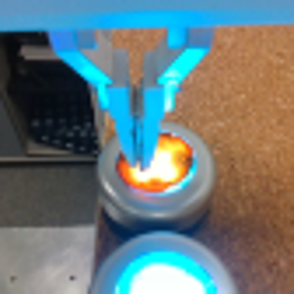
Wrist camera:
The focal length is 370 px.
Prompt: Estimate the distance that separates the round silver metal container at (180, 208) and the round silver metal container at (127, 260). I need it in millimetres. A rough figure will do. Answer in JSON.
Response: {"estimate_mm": 39}

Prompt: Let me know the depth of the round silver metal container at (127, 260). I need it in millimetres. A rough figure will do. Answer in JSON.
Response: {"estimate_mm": 165}

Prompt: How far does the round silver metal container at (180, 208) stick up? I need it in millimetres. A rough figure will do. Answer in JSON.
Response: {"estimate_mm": 37}

